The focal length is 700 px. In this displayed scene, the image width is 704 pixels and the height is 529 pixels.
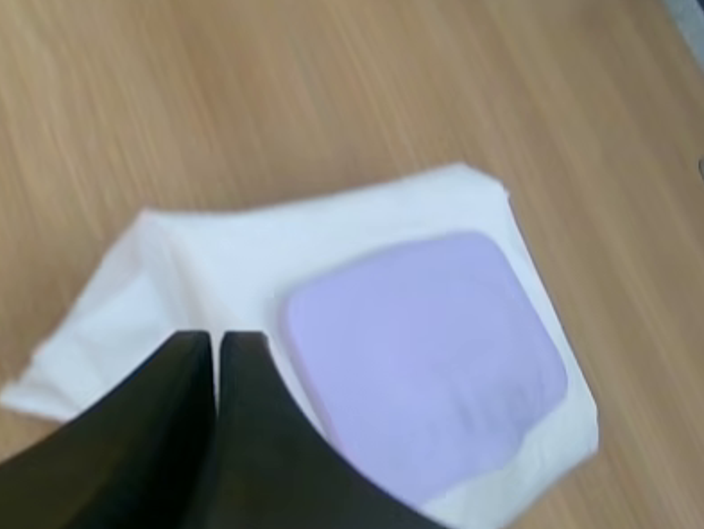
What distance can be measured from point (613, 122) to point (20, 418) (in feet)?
1.54

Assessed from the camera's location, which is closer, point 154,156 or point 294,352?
point 294,352

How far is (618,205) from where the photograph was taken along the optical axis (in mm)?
491

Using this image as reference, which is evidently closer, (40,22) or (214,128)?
(40,22)

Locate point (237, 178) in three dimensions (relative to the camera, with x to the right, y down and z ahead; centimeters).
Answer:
(-4.9, -3.7, 29.5)

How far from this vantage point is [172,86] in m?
0.29

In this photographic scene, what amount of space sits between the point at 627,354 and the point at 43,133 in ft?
1.13

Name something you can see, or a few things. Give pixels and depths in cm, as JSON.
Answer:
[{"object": "lilac lid", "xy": [427, 355], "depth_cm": 21.3}, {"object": "pack", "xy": [187, 286], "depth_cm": 19.5}]

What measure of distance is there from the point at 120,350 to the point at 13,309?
0.187 ft

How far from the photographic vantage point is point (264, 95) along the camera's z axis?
12.72 inches

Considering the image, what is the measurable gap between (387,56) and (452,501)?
0.868 feet

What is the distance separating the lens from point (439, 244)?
0.25 metres

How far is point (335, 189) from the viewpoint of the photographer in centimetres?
32.9

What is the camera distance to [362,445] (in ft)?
0.61

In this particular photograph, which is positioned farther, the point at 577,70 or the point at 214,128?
the point at 577,70

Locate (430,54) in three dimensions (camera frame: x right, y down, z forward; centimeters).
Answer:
(4.8, -12.8, 42.3)

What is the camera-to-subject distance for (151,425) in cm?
8.6

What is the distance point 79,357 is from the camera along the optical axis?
7.38 inches
